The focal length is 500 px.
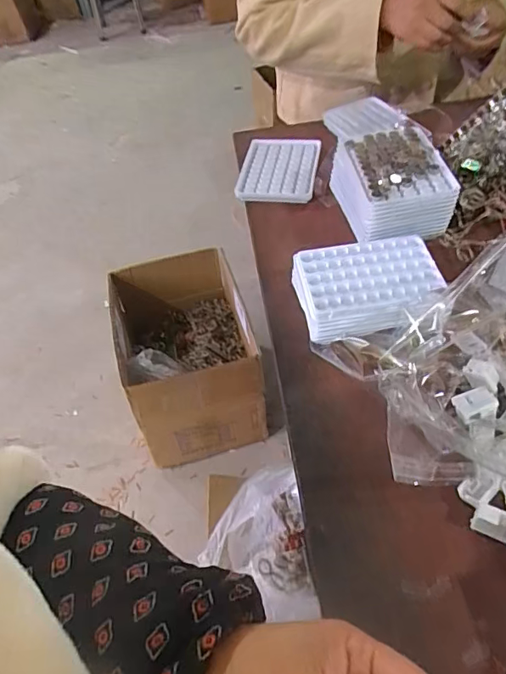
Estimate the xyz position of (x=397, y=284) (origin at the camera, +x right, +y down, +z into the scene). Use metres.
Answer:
(0.132, -0.048, 0.452)

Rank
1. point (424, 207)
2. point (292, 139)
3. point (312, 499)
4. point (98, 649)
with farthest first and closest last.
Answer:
point (292, 139) > point (424, 207) > point (312, 499) > point (98, 649)

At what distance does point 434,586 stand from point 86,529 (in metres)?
0.224

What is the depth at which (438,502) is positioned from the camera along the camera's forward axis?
354mm

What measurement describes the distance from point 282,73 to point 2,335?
1.098 m

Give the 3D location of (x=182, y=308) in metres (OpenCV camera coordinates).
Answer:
(-0.195, -0.078, 1.369)

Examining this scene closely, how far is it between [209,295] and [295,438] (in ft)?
3.174

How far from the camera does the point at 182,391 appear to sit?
38.67 inches

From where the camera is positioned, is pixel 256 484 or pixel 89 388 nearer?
pixel 256 484

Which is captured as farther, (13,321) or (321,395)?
(13,321)

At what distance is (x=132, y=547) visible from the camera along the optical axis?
0.926ft

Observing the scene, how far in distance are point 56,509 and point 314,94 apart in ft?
2.844

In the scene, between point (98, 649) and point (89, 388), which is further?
point (89, 388)

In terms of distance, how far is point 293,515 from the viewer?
78.8 cm

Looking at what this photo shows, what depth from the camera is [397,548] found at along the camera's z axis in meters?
0.338

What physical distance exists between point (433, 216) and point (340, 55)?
0.422 m

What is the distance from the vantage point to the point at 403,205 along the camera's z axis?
50.6 centimetres

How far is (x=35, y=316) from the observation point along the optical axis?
1.533 m

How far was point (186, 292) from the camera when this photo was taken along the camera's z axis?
4.362 ft

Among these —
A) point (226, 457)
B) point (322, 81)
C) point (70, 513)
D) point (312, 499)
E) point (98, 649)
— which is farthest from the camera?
point (226, 457)

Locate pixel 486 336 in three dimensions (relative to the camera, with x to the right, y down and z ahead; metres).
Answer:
(0.202, 0.000, 0.428)

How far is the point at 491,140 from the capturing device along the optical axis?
23.14 inches

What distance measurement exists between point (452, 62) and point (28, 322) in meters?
1.297
